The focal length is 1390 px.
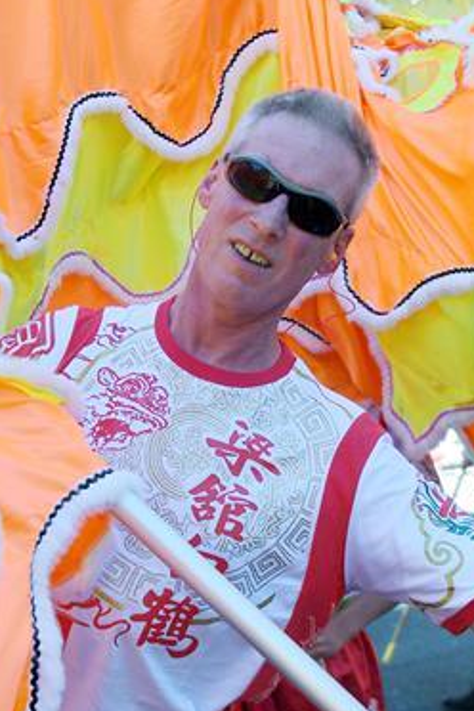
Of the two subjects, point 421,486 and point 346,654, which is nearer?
point 421,486

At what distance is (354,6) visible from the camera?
2.46 meters

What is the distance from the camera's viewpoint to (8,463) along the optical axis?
1.18 meters

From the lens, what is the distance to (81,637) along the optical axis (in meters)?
1.47

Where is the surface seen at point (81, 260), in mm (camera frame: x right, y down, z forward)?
(-228, -138, 2018)

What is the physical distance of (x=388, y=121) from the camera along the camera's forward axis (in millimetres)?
2119

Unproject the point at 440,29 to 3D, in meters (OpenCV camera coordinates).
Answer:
(0.36, -0.58, 2.49)

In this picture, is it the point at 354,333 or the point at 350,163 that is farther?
the point at 354,333

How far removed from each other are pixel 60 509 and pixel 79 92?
0.97 meters

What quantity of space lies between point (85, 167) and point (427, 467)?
837 millimetres

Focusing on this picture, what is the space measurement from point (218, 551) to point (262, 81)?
0.84 meters

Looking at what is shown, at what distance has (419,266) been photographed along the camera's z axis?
2.02 meters

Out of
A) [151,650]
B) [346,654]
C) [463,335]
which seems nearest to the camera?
[151,650]

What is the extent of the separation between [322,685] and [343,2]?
1422mm

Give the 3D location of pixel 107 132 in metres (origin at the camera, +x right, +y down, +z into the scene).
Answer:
(-0.19, -0.32, 2.02)

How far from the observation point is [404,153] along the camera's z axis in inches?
82.7

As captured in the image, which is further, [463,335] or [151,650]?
[463,335]

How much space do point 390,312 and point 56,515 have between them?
37.2 inches

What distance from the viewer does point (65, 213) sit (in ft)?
6.52

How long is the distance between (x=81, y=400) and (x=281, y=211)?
366mm

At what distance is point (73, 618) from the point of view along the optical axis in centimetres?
147

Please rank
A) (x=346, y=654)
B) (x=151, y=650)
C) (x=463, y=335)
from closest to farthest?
1. (x=151, y=650)
2. (x=463, y=335)
3. (x=346, y=654)

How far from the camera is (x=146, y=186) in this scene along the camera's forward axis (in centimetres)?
208
